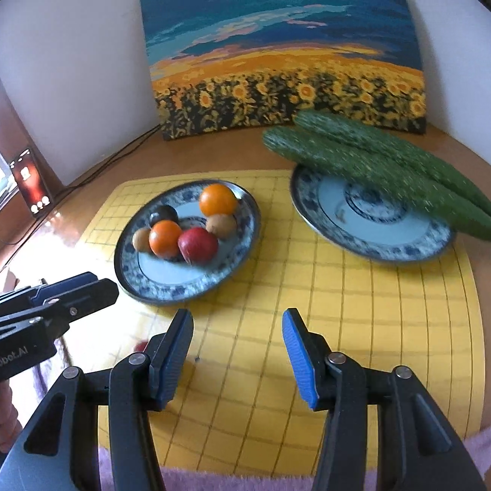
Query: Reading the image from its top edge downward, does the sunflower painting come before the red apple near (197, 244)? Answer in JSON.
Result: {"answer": "yes"}
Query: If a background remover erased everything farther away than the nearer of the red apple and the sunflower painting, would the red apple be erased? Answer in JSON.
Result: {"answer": "no"}
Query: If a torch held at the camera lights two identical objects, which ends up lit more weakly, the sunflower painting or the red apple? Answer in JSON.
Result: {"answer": "the sunflower painting"}
